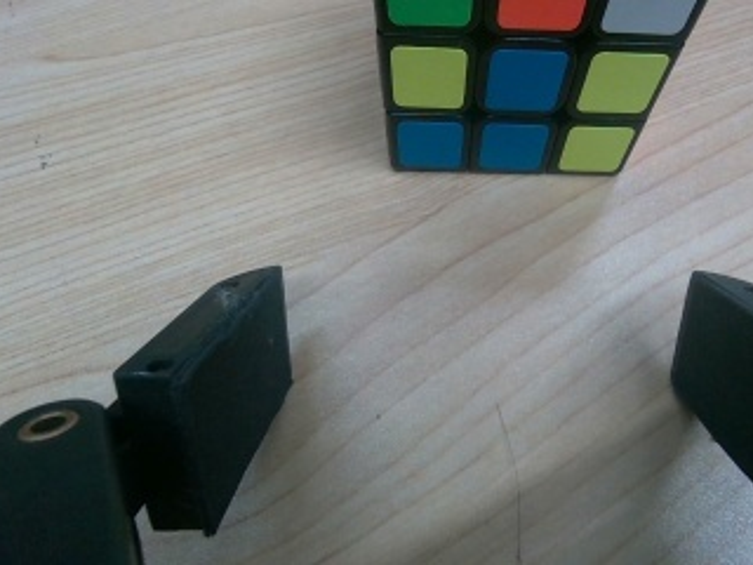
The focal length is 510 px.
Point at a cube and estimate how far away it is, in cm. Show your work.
Pixel: (523, 78)
Endpoints: (382, 87), (662, 87)
Span in the image = 662 - 382 = 280 px
Physical span ≈ 5.5 cm
Distance from the camera = focal length · physical span / span in the image = 510 · 5.5 / 280 = 10.0 cm
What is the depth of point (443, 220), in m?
0.12
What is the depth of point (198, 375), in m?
0.06
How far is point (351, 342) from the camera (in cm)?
10.4
